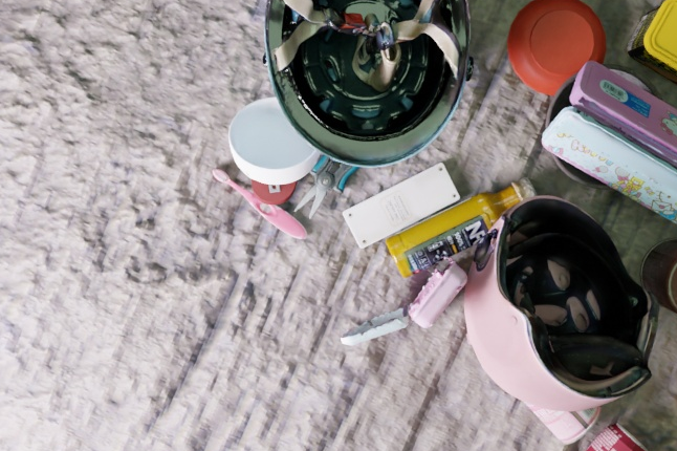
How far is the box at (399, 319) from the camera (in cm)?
107.6
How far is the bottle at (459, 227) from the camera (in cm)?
114.9
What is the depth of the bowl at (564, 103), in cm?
114.8
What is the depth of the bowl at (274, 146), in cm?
110.8
